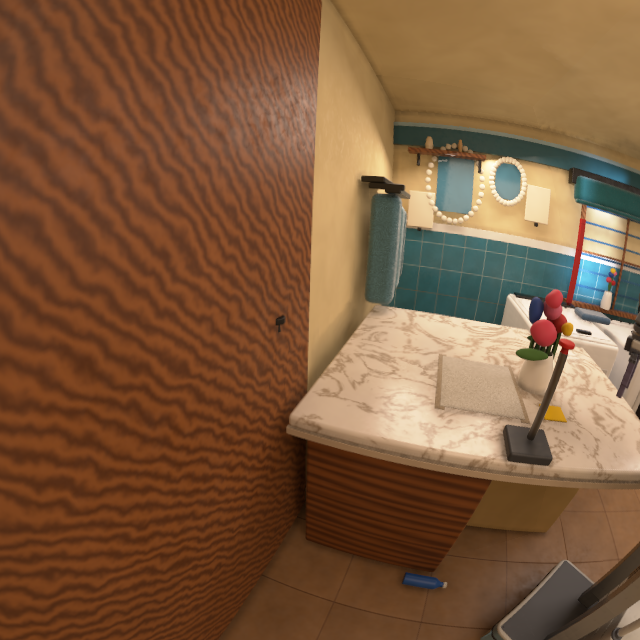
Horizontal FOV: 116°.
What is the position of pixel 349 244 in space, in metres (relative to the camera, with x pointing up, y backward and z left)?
(0.448, -1.830, -0.175)

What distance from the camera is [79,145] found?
0.294 m

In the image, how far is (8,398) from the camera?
25.4cm

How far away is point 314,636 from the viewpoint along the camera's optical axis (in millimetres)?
860

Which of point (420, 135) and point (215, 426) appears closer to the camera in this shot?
point (215, 426)

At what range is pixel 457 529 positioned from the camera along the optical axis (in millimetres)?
1000

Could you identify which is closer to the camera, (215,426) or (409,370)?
(215,426)

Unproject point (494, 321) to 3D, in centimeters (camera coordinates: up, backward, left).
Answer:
(-1.6, -294.3, -182.0)

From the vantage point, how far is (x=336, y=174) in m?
1.432

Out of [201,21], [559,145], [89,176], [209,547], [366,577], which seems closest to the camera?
[89,176]

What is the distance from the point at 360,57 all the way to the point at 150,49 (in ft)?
5.648

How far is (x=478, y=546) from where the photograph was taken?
1258mm

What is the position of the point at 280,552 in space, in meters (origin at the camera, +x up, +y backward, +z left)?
(-1.183, -1.292, 0.201)

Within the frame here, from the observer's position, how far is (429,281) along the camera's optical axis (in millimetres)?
3085

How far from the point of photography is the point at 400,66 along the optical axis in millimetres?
1641

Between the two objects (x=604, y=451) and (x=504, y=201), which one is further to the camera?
(x=504, y=201)

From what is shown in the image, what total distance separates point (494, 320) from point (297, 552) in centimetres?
279.6

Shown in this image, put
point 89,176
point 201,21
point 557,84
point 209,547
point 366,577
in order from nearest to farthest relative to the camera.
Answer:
point 89,176
point 201,21
point 209,547
point 366,577
point 557,84

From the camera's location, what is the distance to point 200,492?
0.687m

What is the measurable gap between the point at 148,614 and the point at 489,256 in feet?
11.233

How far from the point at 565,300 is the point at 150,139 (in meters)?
3.460

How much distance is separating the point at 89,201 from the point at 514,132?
341.7cm

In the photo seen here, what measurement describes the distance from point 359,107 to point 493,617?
2847 mm
